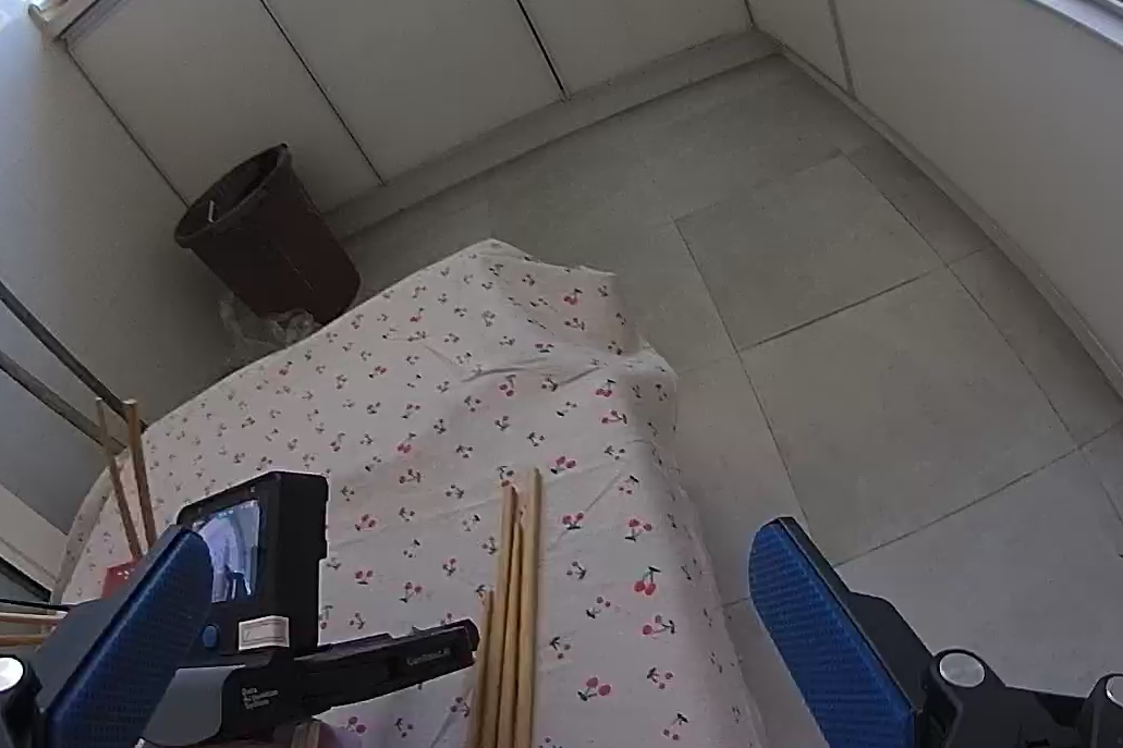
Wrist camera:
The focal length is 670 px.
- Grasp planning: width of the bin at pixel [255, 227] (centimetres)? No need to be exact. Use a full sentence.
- Measured across, the bin at pixel [255, 227] comes to 21 centimetres.
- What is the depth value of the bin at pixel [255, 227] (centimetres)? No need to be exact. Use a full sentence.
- The depth of the bin at pixel [255, 227] is 106 centimetres.
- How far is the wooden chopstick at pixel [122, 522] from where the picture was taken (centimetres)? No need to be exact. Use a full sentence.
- The wooden chopstick at pixel [122, 522] has a depth from the camera of 60 centimetres.
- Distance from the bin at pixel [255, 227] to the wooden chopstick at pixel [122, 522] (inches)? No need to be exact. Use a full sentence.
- In the real scene, the wooden chopstick at pixel [122, 522] and the bin at pixel [255, 227] are separated by 24 inches, point to point.
